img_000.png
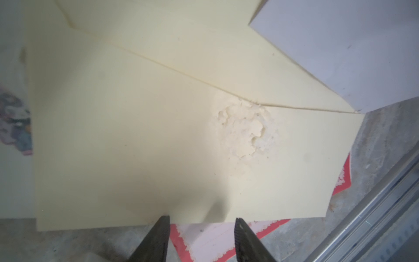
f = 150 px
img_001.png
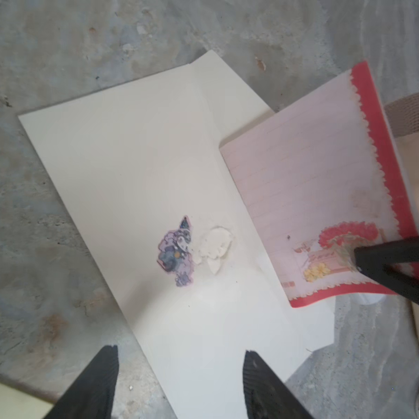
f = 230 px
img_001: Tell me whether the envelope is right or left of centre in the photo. left
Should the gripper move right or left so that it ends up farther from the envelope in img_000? right
